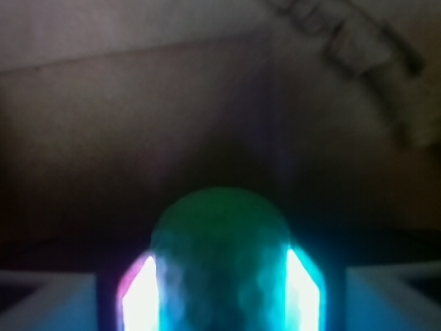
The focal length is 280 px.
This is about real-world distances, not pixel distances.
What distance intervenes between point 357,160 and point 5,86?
3.25 inches

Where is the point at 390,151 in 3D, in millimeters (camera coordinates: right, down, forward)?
(39, -3, 62)

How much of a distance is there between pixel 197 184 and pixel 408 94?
0.05m

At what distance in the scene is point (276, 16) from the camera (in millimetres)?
53

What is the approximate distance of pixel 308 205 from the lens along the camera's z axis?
0.07 meters

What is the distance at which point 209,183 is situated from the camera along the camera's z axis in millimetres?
65

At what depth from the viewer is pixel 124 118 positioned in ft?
0.20

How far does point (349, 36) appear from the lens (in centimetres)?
5.4

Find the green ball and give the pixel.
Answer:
(220, 242)

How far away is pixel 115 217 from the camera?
6.9cm

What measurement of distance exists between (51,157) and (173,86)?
0.113 ft

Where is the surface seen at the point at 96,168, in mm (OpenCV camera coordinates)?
(-30, 1, 64)

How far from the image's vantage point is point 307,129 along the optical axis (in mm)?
61

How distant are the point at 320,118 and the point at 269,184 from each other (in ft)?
0.06

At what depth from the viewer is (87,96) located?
0.191 feet
